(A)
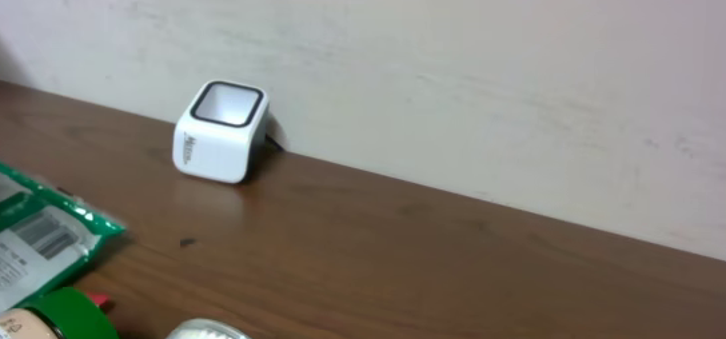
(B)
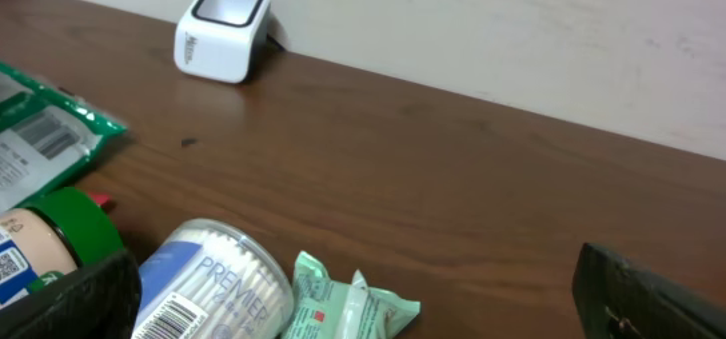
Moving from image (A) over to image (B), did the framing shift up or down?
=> Down
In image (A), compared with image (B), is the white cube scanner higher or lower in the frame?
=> Lower
